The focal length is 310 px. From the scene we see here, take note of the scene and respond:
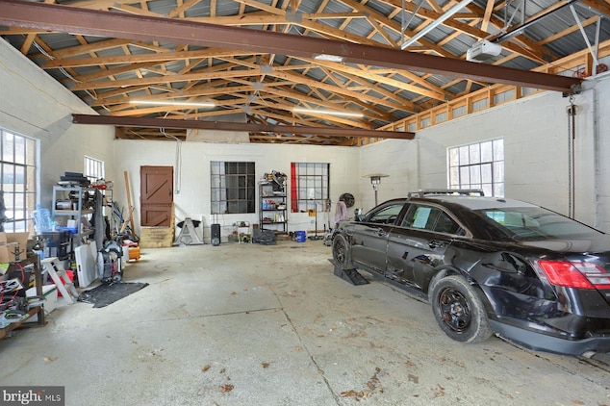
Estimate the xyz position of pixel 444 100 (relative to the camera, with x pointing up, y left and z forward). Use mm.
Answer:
(2385, -3238, 7102)

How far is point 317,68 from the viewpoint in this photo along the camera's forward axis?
7.35 m

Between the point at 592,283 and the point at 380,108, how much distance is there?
781 cm

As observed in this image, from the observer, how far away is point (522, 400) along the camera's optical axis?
6.33 ft

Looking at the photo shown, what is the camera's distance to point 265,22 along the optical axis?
16.3 ft

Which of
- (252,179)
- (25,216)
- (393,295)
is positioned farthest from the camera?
(252,179)

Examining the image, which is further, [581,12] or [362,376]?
[581,12]

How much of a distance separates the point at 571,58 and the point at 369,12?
330cm

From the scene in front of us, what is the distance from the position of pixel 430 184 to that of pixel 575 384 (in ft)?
19.9

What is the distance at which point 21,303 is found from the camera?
2.89m

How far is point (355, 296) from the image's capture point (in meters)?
3.95

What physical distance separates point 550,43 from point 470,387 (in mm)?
5568

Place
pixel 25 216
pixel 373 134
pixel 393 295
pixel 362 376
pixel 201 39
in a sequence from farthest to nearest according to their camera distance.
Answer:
pixel 373 134 → pixel 25 216 → pixel 393 295 → pixel 201 39 → pixel 362 376

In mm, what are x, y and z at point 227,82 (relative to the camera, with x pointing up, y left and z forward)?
(3229, 2068, 8179)

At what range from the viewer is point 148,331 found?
298 centimetres

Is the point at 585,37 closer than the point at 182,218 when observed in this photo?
Yes

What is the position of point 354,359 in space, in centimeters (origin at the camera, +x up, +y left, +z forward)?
(-125, -40, 244)

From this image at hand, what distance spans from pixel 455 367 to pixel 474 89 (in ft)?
20.6

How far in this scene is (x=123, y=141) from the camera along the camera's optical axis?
888 centimetres

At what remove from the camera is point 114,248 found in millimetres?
4890

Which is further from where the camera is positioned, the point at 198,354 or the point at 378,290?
the point at 378,290

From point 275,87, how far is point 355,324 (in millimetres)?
7193

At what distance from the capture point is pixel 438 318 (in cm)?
289
